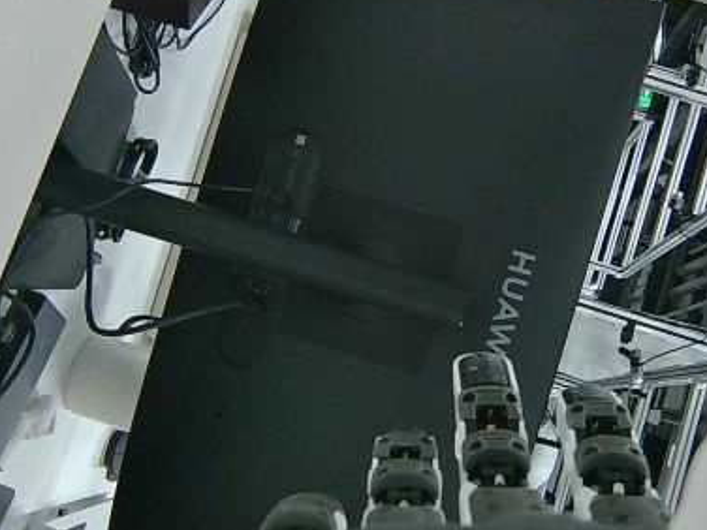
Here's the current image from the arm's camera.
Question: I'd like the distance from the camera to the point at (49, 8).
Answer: 46.9 cm.

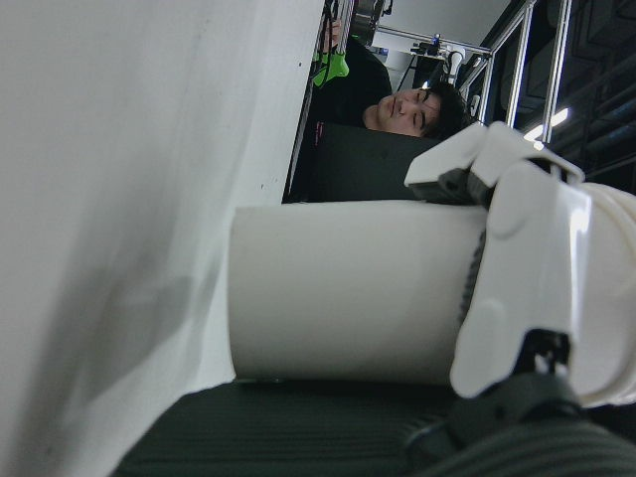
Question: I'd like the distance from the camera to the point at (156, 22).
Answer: 12.4 cm.

